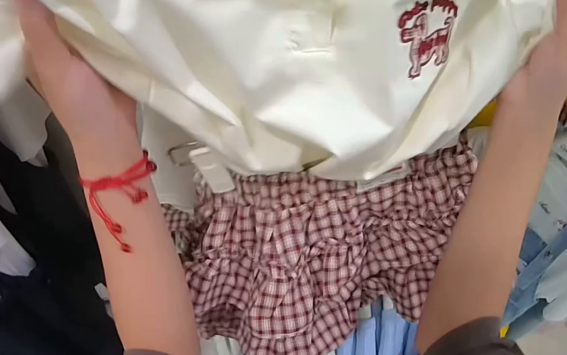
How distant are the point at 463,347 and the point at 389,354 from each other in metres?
0.354

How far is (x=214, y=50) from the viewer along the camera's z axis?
195 mm

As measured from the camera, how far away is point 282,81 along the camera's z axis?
220mm

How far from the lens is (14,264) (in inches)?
15.45

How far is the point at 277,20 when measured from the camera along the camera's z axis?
7.76 inches

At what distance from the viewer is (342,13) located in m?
0.203

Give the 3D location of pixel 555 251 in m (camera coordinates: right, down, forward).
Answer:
(0.507, 0.139, 0.577)

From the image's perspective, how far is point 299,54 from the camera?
21.2 cm

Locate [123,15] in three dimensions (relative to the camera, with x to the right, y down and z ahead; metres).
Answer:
(-0.074, -0.076, 0.159)

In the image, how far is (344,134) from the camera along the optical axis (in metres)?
0.225

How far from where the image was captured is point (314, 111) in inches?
8.88

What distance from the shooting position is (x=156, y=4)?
0.535 ft

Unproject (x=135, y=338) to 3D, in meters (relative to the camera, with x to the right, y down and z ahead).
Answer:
(-0.117, 0.131, 0.277)

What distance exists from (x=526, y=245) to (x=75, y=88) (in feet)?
2.469
